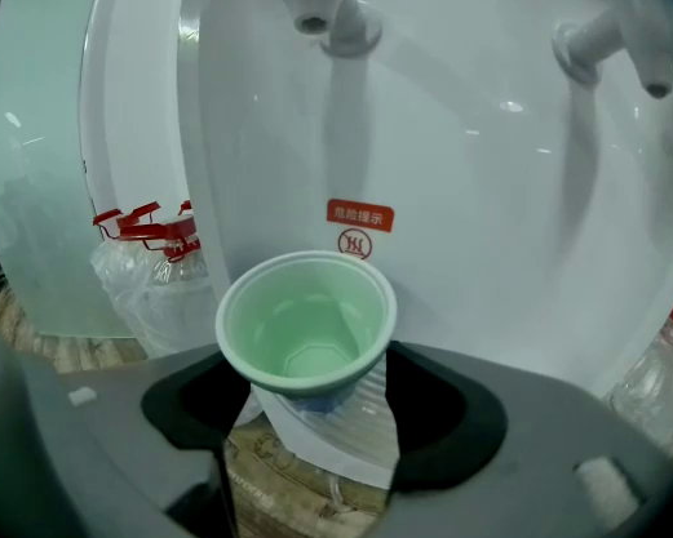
(1) Range to the surface at (146,341), in mm? Leave out the unit.
Solution: 258
(2) What's the camera depth reading for the surface at (142,190), in mm? Leave out the unit.
Solution: 427
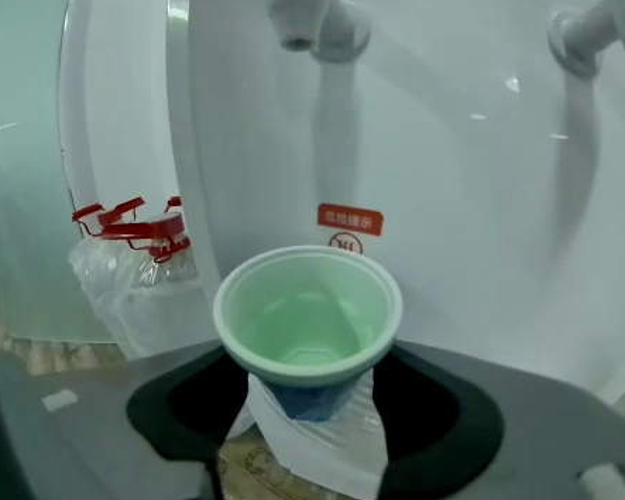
(3) Range to the surface at (391,44), in mm? Leave out the unit.
Solution: 63
(4) What's the camera depth reading for the green cup located at (306,311), in mm? Leave out the unit.
Solution: 102
